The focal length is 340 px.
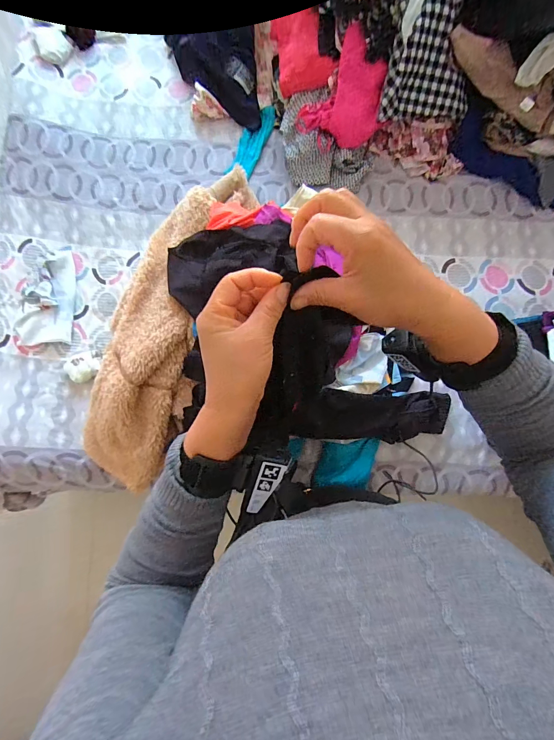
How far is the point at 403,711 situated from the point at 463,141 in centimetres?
121.7

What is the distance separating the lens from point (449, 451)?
2.748ft

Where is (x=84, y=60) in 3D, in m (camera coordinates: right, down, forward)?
(-0.599, -0.962, 1.082)

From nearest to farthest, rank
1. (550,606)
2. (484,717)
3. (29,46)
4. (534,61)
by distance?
(484,717)
(550,606)
(534,61)
(29,46)

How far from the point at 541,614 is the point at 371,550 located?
0.290ft

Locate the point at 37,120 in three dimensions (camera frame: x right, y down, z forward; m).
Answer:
(-0.680, -0.707, 0.985)

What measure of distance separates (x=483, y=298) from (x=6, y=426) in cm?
126.7

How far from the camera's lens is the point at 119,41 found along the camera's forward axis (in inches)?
43.17

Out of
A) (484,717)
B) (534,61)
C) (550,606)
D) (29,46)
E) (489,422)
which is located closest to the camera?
(484,717)

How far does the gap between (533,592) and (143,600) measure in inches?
10.79

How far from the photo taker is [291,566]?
0.686 ft

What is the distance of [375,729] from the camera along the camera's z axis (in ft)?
0.458

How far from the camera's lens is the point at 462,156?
0.971 m

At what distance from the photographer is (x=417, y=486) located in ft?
2.793

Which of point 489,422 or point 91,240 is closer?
point 489,422

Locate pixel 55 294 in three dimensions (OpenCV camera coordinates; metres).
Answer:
(-0.586, -0.199, 0.911)

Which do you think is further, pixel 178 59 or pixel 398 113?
pixel 178 59

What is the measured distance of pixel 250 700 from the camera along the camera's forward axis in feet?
0.515

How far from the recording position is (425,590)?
18.8cm

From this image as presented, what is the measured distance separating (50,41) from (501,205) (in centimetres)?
141.5

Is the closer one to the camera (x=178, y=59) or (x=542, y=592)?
(x=542, y=592)

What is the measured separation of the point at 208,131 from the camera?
1.026 metres

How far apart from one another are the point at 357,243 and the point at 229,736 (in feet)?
0.914
